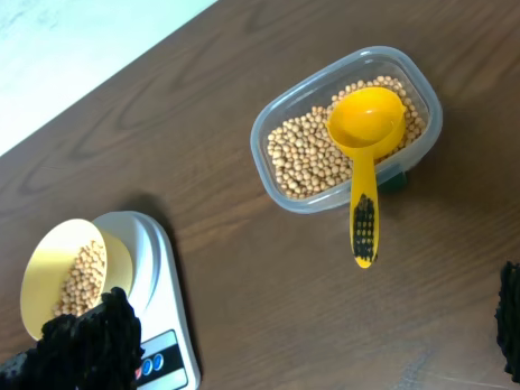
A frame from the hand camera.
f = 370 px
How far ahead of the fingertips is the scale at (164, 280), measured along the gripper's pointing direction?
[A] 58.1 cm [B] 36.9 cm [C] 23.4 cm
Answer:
C
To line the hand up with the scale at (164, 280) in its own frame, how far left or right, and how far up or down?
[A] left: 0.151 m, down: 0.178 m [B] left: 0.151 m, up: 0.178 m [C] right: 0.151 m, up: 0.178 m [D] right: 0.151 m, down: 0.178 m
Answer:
A
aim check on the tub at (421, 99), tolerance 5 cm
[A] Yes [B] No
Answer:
B
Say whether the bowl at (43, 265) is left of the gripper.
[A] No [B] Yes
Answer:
B
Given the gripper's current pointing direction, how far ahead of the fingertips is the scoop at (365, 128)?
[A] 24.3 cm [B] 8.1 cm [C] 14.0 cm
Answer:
A
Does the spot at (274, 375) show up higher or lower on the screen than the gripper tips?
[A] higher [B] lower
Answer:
B
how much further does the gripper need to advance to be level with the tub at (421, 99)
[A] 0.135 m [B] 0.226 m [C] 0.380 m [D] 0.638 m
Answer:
B
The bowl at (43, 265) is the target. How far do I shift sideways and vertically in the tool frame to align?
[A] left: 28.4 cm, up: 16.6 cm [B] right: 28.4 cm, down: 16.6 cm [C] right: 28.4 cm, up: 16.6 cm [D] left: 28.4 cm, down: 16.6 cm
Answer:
D
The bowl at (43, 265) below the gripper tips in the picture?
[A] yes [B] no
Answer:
B
